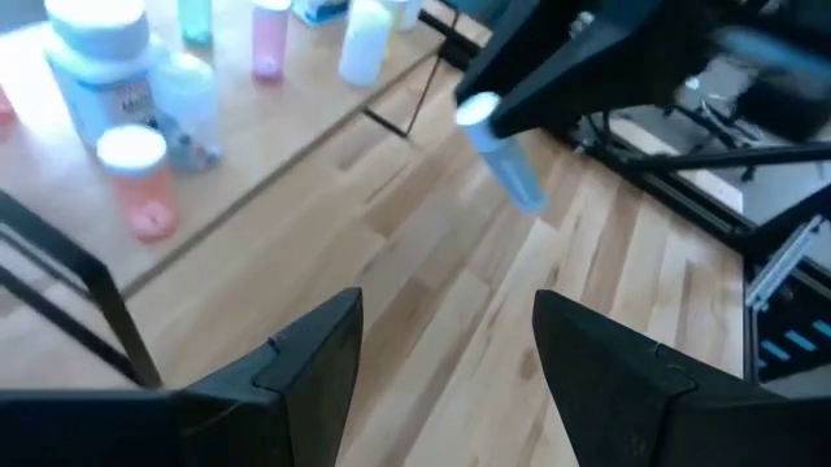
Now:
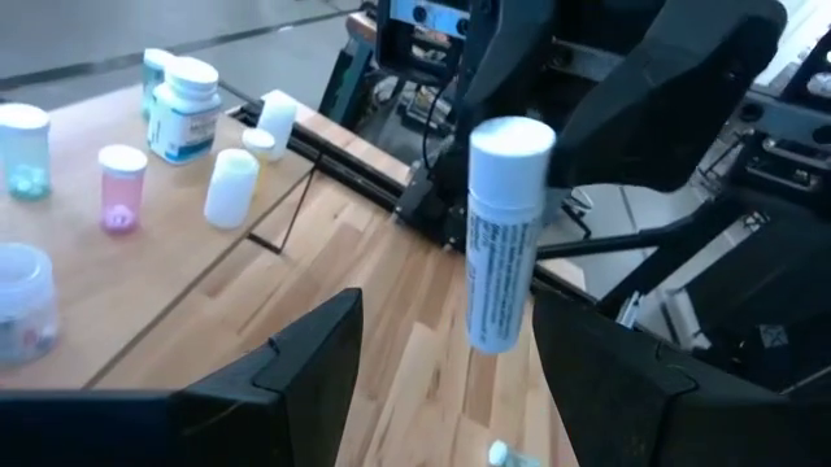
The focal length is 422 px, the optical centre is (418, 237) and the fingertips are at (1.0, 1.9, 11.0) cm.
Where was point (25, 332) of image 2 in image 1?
[197, 147]
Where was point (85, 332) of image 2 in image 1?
[239, 157]
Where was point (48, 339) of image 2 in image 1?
[214, 156]
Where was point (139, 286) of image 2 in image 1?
[283, 127]
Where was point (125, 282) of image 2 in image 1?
[271, 122]
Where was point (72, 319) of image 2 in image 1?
[231, 146]
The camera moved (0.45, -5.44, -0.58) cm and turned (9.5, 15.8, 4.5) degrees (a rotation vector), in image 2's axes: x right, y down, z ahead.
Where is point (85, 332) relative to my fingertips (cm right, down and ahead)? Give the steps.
Match in image 1: (239, 157)
Lens distortion: small
Without the rotation = (239, 157) rotated by (-9.5, -15.8, -4.5) degrees = (79, 242)
Parallax in y = 242 - 332 = -90 px
Pixels from centre = 242 - 237 = 5 px
Depth = (focal length · move down - pixels from centre · move ahead) / parallax = (422 · (-5.44) - 5 · (-0.58)) / (-90) = (-2295.68 - (-2.9)) / (-90) = -2292.78 / (-90) = 25.5 cm
Right of the camera ≈ -20.4 cm
Down from the camera ≈ 5.9 cm
From the fingertips = (right, down, depth) - fingertips = (-20.4, 5.9, 25.5) - (1.0, 1.9, 11.0) = (-21.4, 4.0, 14.5) cm
Between the fingers? no
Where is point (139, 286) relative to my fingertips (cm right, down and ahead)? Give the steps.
Match in image 1: (283, 127)
Lens distortion: small
Without the rotation = (283, 127) rotated by (-9.5, -15.8, -4.5) degrees = (138, 206)
Parallax in y = 206 - 286 = -80 px
Pixels from centre = 206 - 237 = -31 px
Depth = (focal length · move down - pixels from centre · move ahead) / parallax = (422 · (-5.44) - (-31) · (-0.58)) / (-80) = (-2295.68 - 17.98) / (-80) = -2313.66 / (-80) = 28.9 cm
Right of the camera ≈ -19.3 cm
Down from the camera ≈ 3.4 cm
From the fingertips = (right, down, depth) - fingertips = (-19.3, 3.4, 28.9) - (1.0, 1.9, 11.0) = (-20.3, 1.5, 17.9) cm
Between the fingers? no
